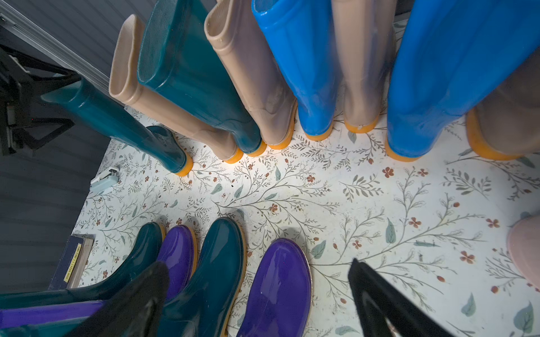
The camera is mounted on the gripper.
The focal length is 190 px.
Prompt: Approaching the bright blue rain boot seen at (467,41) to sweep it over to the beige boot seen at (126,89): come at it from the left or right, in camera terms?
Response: right

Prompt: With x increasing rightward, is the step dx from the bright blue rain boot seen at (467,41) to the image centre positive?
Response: no

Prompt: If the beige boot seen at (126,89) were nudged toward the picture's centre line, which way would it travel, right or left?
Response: right

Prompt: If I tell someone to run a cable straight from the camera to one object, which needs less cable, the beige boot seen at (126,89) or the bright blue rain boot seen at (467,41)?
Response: the bright blue rain boot

